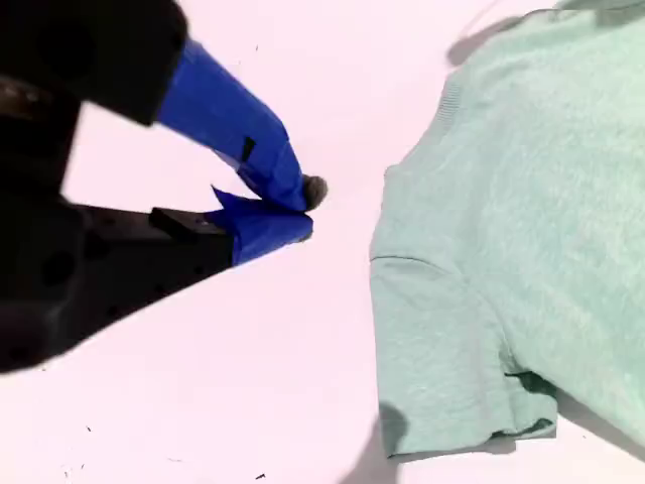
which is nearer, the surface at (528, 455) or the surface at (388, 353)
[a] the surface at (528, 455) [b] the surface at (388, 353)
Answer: a
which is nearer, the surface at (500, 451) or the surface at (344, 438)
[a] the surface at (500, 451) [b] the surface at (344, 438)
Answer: a
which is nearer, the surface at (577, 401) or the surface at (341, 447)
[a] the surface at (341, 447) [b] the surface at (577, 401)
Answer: b
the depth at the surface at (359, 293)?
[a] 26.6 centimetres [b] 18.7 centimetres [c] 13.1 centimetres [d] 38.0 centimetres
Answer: b
